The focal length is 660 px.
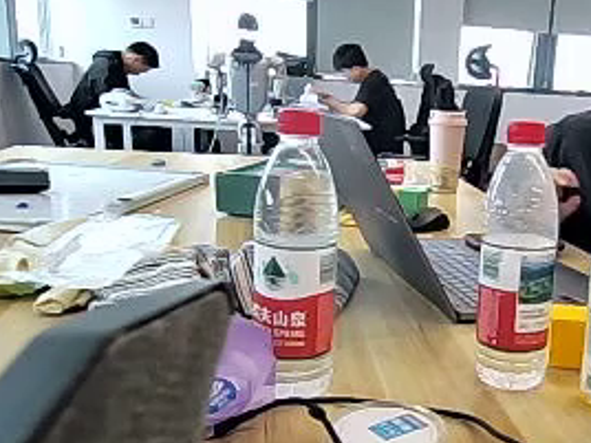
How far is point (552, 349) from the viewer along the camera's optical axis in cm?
55.7

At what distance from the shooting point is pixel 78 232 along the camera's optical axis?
0.85 metres

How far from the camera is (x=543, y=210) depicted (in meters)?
0.53

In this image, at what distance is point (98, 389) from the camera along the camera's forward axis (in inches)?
2.71

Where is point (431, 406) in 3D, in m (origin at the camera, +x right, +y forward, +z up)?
(0.103, 0.495, -0.142)

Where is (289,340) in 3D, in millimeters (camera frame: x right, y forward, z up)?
(-3, 526, -93)

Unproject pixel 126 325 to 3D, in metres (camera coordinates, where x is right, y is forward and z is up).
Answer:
(-0.017, 0.075, -0.011)

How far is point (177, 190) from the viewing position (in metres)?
1.31

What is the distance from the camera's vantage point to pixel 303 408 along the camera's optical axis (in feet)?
1.61

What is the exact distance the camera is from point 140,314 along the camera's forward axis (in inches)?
3.11

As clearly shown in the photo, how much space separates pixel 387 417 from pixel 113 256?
15.98 inches

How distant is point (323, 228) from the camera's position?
1.733 feet

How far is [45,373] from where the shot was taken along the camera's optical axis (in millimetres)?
68
